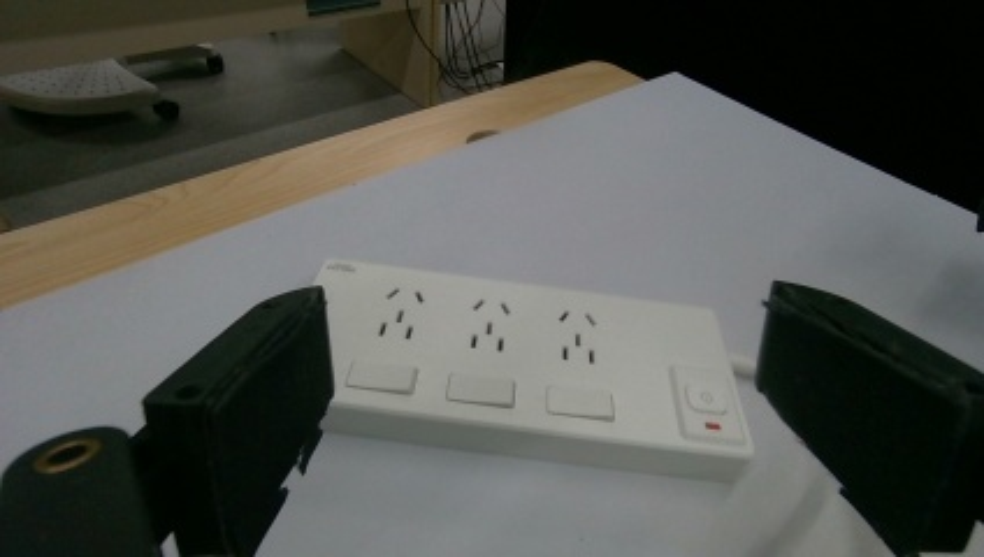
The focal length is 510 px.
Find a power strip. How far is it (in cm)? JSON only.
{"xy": [521, 370], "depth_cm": 23.2}
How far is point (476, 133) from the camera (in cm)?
46.2
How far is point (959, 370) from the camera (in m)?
0.063
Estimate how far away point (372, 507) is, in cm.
20.7
